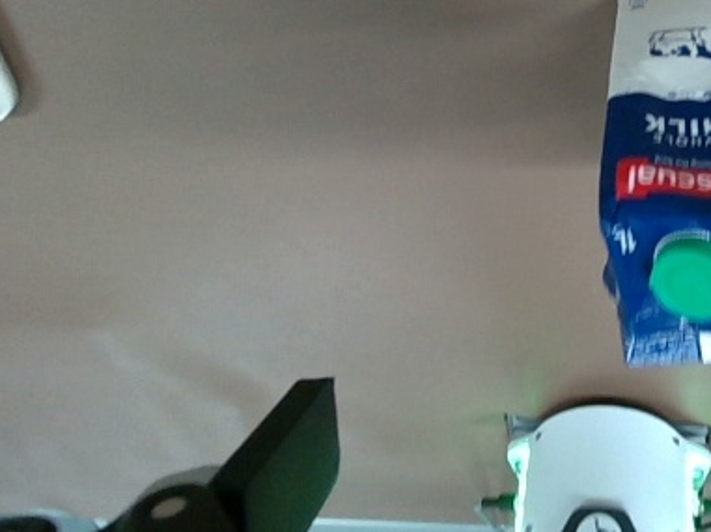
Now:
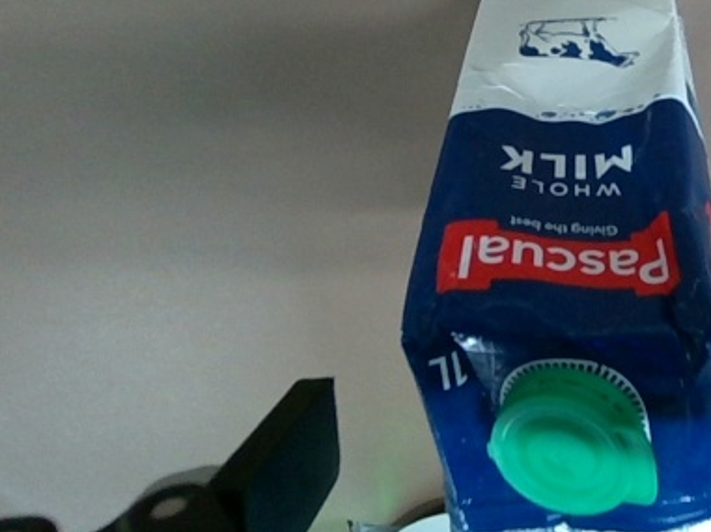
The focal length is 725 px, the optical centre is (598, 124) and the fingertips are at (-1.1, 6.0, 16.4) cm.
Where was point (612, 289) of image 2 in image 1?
out of view
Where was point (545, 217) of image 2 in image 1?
[675, 156]
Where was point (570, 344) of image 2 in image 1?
[693, 226]
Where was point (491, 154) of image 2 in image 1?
[638, 120]
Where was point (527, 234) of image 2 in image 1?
[665, 165]
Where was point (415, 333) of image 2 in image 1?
[611, 221]
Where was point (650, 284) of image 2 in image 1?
out of view
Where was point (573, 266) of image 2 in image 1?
[694, 184]
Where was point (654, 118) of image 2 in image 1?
out of view
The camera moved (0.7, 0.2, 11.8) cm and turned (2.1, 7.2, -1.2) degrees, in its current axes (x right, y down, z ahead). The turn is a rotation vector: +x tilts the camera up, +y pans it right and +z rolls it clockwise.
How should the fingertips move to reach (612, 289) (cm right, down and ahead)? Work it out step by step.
In image 1: out of view, so can't triangulate
Depth by eye ≈ 15.3 cm
Right of the camera = (x - centre x) × depth / focal length = (612 - 598) × 15.3 / 725 = 0.3 cm
Down from the camera = (y - centre y) × depth / focal length = (289 - 124) × 15.3 / 725 = 3.5 cm
From the fingertips = (right, down, depth) - fingertips = (0.3, 3.5, 15.3) - (-1.1, 6.0, 16.4) = (1.4, -2.5, -1.1) cm
Between the fingers? no
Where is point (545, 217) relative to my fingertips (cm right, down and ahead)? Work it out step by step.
In image 1: (675, 156)
Lens distortion: small
Without the rotation = (675, 156) rotated by (-2.1, -7.2, 1.2) degrees = (583, 183)
Parallax in x = 583 - 545 = 38 px
Pixels from centre = 583 - 598 = -15 px
Depth = (focal length × move right - pixels from centre × move ahead) / parallax = (725 × 0.7 - (-15) × 11.8) / 38 = (507.5 - (-177)) / 38 = 684.5 / 38 = 18.0 cm
Right of the camera = (x - centre x) × depth / focal length = (545 - 598) × 18.0 / 725 = -1.3 cm
Down from the camera = (y - centre y) × depth / focal length = (217 - 124) × 18.0 / 725 = 2.3 cm
From the fingertips = (right, down, depth) - fingertips = (-1.3, 2.3, 18.0) - (-1.1, 6.0, 16.4) = (-0.2, -3.7, 1.6) cm
Between the fingers? no
